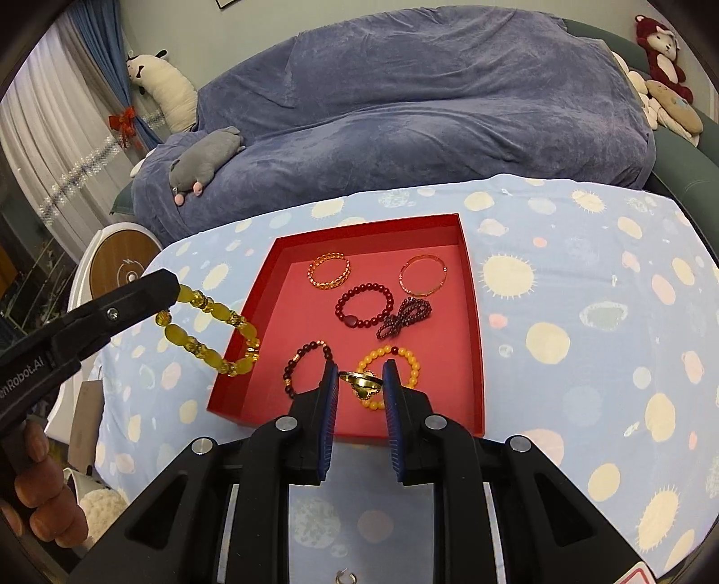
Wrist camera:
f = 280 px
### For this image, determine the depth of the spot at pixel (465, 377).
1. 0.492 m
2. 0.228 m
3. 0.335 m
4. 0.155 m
2

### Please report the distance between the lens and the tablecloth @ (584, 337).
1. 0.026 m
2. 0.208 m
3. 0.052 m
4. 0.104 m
2

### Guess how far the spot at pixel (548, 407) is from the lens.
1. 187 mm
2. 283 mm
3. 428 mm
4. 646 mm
1

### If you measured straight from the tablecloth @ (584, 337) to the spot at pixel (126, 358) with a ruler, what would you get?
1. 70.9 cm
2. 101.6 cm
1

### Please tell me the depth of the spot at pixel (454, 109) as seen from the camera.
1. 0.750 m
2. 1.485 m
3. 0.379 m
1

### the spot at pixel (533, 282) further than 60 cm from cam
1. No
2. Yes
1

